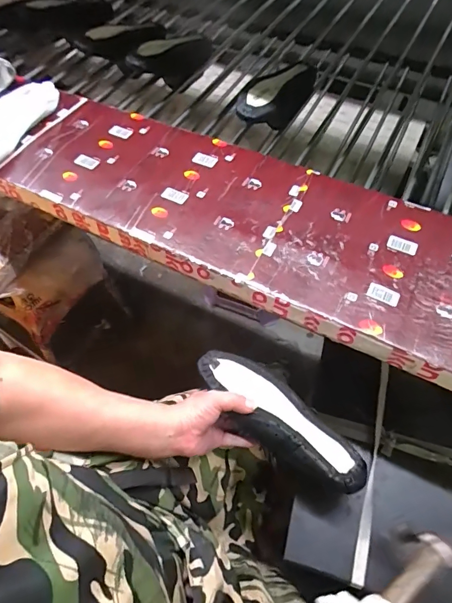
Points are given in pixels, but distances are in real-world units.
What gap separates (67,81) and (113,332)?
69.7 cm

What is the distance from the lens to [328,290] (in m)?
0.50

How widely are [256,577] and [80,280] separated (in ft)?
2.40

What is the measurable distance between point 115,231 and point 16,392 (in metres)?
0.28

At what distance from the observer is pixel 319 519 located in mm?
554

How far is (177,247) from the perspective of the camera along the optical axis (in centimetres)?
55.2

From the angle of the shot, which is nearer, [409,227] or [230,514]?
[409,227]

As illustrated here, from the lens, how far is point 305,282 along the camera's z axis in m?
0.51

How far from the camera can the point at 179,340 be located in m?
1.28

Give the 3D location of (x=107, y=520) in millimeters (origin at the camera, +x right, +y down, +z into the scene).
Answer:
(-93, 172, 302)

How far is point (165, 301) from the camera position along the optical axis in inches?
52.50

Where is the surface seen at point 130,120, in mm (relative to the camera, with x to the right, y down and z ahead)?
(-181, -344, 731)

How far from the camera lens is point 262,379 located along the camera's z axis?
1.829 feet

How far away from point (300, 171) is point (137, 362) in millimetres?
877

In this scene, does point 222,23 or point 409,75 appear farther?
point 409,75

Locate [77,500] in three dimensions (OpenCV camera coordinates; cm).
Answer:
(-11.4, 15.4, 29.7)

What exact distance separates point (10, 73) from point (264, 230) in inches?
27.39

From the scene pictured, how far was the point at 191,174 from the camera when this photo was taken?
628mm

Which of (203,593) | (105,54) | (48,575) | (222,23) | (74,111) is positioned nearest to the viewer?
(48,575)

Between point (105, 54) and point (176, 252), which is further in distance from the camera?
point (105, 54)

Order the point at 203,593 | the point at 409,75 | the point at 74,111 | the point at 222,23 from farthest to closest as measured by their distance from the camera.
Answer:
1. the point at 409,75
2. the point at 222,23
3. the point at 74,111
4. the point at 203,593

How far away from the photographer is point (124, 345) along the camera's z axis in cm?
125.2

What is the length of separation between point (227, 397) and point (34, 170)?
49.6 centimetres
